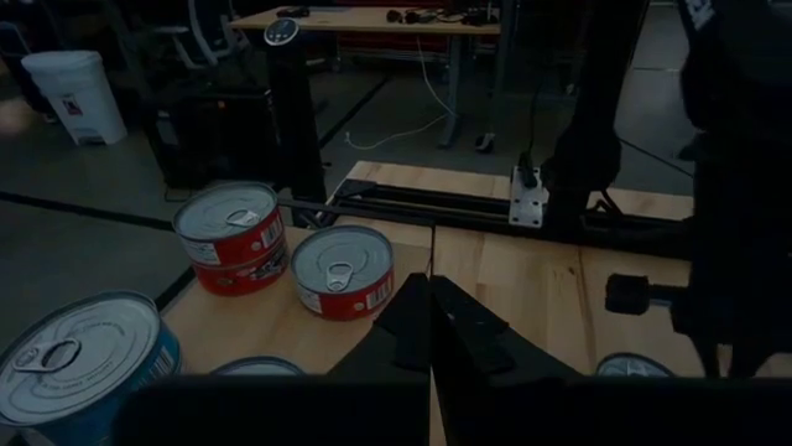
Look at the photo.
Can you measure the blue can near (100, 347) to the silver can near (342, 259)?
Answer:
About 16.5 cm apart.
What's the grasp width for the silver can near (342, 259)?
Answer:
Just about 7.8 cm.
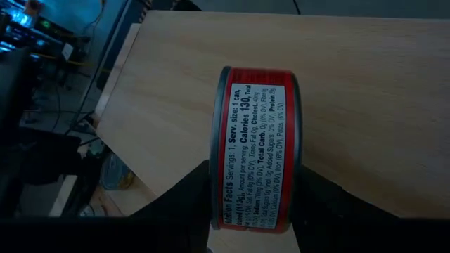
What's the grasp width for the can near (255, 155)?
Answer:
Just about 3.1 cm.
